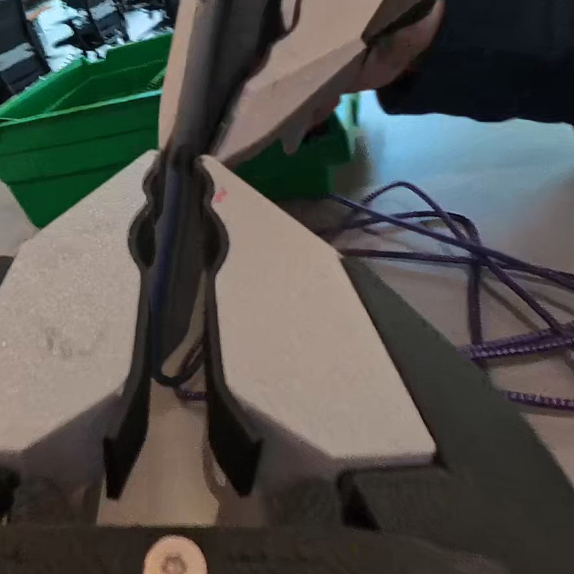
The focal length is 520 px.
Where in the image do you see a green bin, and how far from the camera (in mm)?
(71,122), 348 mm

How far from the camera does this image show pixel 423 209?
34.4cm

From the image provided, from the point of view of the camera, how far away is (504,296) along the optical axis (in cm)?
27.6

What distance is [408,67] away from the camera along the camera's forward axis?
284 mm

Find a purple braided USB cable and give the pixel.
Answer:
(537, 325)

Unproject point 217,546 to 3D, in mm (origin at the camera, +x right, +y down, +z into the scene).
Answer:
(-8, 25, 56)

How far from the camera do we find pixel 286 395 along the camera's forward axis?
7.5cm

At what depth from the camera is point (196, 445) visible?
0.777 ft

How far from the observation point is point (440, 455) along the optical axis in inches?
2.88

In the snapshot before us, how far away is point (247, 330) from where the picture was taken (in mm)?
83

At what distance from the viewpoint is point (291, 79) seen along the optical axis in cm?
15.4
